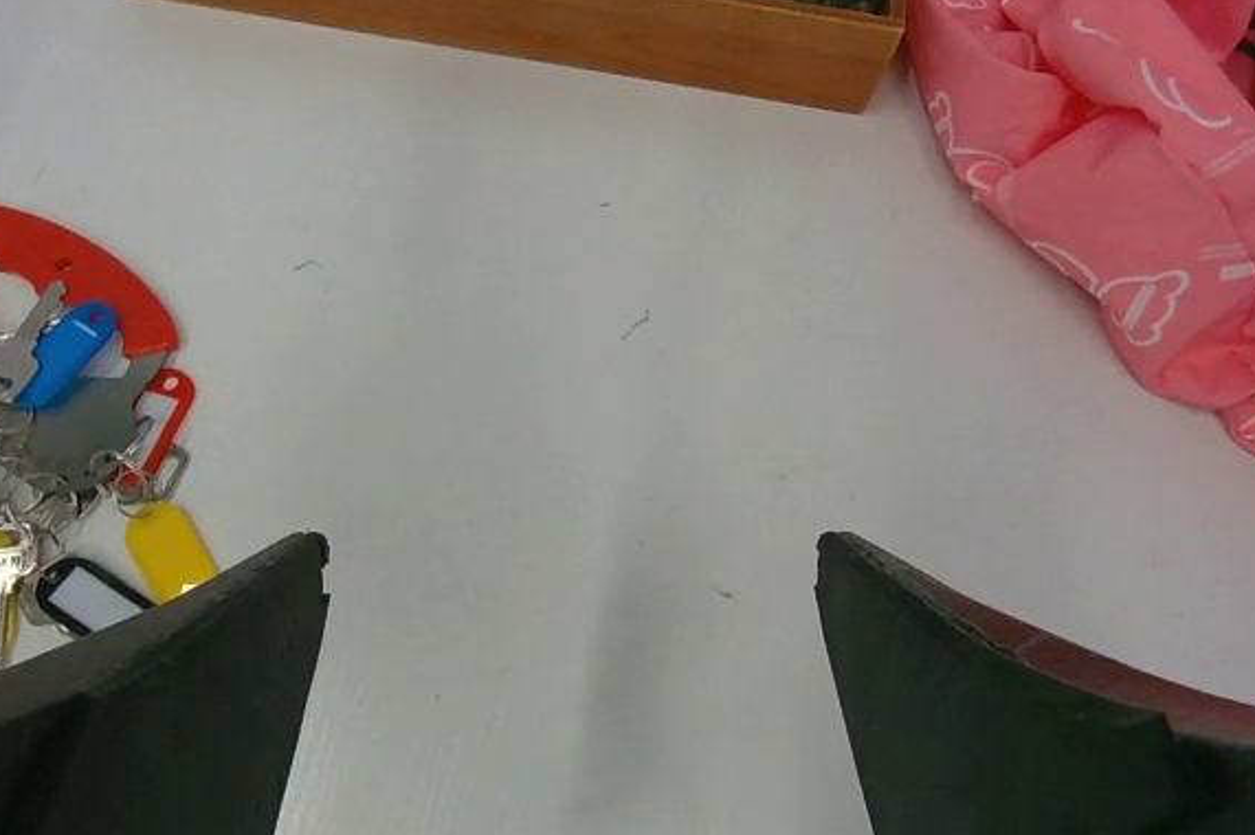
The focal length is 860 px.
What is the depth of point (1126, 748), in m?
0.066
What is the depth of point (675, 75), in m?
0.380
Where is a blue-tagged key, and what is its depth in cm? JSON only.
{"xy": [82, 332], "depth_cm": 31.6}
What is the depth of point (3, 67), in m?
0.371
